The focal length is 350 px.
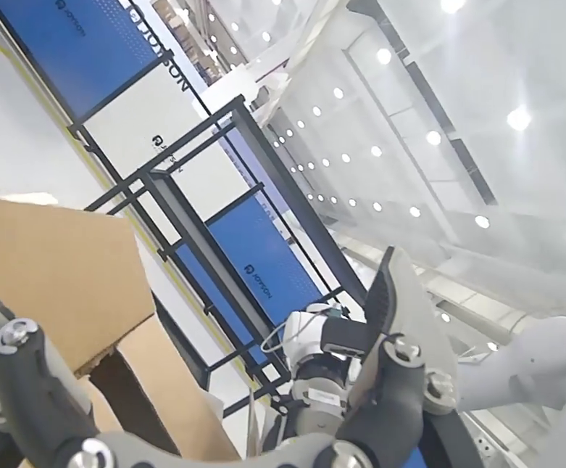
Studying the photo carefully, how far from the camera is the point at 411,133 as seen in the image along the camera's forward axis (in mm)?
5530

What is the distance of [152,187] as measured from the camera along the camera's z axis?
0.968 m

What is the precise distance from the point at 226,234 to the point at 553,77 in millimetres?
3951

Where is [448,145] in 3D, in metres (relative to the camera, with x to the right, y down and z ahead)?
(2.323, -1.250, 5.335)

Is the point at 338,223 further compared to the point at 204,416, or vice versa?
the point at 338,223

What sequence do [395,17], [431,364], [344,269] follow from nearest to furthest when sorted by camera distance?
[431,364] < [344,269] < [395,17]

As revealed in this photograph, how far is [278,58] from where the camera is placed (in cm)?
528.9

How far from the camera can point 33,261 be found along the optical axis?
210mm

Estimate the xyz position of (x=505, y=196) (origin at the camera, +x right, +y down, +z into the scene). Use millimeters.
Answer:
(3028, -518, 5264)

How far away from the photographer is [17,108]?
206.0 cm

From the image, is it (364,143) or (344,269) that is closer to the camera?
(344,269)

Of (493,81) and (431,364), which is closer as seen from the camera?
(431,364)

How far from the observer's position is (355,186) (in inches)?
262.20

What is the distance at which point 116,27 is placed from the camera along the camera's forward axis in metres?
2.714

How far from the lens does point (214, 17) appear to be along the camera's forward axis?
528.4 centimetres

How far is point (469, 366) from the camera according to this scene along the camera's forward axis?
0.677 meters

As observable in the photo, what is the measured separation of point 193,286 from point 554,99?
14.530 ft

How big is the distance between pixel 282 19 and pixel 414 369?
19.921ft

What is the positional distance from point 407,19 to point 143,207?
4.243m

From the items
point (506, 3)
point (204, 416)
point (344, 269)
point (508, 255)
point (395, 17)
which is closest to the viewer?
point (204, 416)

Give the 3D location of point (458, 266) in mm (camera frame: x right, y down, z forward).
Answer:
(2733, 514, 5971)

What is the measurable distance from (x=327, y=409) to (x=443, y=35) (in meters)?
5.376

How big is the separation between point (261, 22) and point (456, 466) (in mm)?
6281
